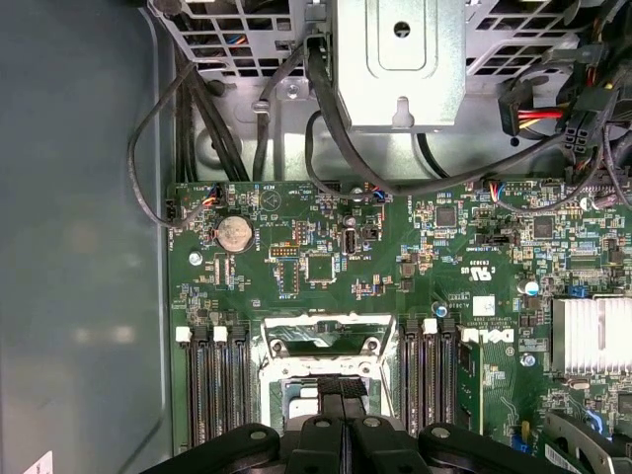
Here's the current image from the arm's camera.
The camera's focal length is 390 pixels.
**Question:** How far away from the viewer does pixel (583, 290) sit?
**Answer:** Pixel (583, 290) sits about 8.6 inches away.

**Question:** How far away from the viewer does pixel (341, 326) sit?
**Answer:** Pixel (341, 326) sits about 9.0 inches away.

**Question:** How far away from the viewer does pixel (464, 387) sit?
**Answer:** Pixel (464, 387) sits about 8.5 inches away.

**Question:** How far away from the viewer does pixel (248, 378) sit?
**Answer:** Pixel (248, 378) sits about 8.9 inches away.

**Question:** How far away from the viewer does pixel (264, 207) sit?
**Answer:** Pixel (264, 207) sits about 9.0 inches away.

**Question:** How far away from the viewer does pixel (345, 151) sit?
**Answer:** Pixel (345, 151) sits about 6.5 inches away.

